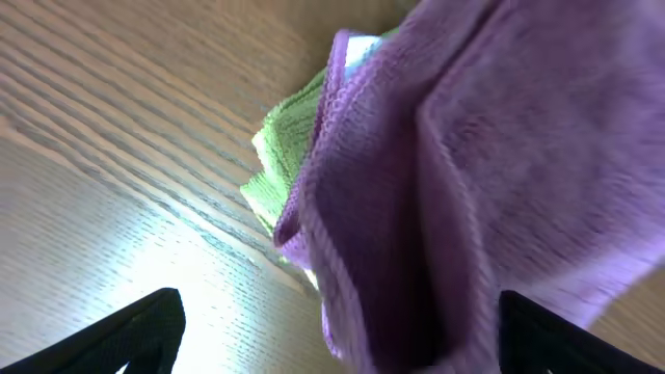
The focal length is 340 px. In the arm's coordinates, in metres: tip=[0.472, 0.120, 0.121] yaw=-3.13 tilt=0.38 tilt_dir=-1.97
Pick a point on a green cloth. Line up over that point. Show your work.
Green cloth: at (286, 165)
Going straight down, the gripper lands at: (302, 217)
Offset right in the picture ≈ -0.012 m
Offset up in the picture ≈ 0.037 m
Picture right, in the arm's axes = (cos(yaw), sin(yaw)) = (cos(-3.13), sin(-3.13)) = (-1.000, -0.012)
Picture up, in the arm's axes = (-sin(yaw), cos(yaw)) = (0.012, -1.000)
Move = offset right × picture right + offset up × picture up = -0.012 × (-1.000, -0.012) + 0.037 × (0.012, -1.000) = (0.012, -0.037) m
New position = tip + move = (0.472, 0.120) + (0.012, -0.037) = (0.484, 0.083) m
Length of the move = √(0.012² + (-0.037)²) = 0.039 m
Lined up to begin with (within 0.02 m)? 0.039 ≥ 0.02, so no
